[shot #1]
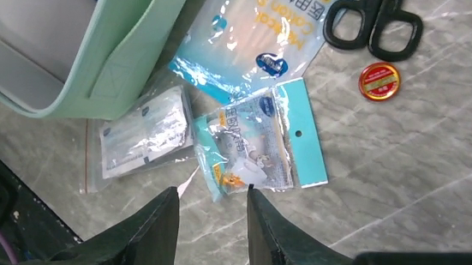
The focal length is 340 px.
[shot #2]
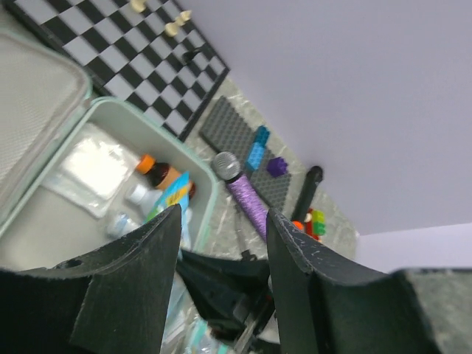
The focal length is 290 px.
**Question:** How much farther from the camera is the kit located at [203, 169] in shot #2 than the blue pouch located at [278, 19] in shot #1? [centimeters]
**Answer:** 23.0 cm

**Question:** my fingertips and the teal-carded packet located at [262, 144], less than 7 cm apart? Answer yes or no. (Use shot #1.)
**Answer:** No

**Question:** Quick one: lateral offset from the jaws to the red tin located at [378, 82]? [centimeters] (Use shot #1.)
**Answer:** 10.8 cm to the right

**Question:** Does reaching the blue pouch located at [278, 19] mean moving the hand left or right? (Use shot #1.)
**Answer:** Right

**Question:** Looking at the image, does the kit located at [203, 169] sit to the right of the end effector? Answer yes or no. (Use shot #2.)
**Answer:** No

